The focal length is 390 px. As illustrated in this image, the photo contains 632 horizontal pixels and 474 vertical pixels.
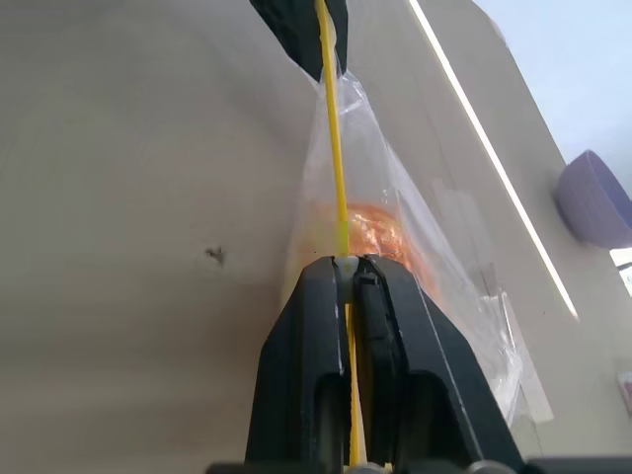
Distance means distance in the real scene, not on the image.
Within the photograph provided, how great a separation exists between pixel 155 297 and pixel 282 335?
0.255 ft

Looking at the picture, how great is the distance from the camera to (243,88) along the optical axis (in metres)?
0.200

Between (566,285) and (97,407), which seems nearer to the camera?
(97,407)

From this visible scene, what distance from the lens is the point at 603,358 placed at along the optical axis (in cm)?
37.1

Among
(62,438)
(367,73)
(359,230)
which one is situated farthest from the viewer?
(367,73)

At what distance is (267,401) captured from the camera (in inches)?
2.41

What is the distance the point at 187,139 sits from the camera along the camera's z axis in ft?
0.543

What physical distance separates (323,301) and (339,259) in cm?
2.2

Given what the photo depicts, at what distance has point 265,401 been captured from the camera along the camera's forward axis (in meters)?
0.061

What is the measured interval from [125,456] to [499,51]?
75.7 centimetres

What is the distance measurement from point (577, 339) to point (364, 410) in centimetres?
37.1

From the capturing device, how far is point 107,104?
0.487ft

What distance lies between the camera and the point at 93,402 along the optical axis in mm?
108

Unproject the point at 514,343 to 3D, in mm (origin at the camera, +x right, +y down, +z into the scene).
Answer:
(146, 76, 274)

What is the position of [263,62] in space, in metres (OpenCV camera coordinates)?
(-0.026, -0.098, 0.220)

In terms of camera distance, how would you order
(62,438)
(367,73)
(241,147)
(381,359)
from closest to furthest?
(381,359), (62,438), (241,147), (367,73)

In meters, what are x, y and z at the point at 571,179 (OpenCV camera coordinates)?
(0.323, -0.070, 0.475)

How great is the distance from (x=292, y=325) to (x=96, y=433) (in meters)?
0.077

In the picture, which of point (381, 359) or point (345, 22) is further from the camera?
point (345, 22)

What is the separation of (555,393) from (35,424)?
31.6cm

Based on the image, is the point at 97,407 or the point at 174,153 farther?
the point at 174,153

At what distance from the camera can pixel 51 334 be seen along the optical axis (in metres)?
0.109

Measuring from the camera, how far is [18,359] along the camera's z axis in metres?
0.102
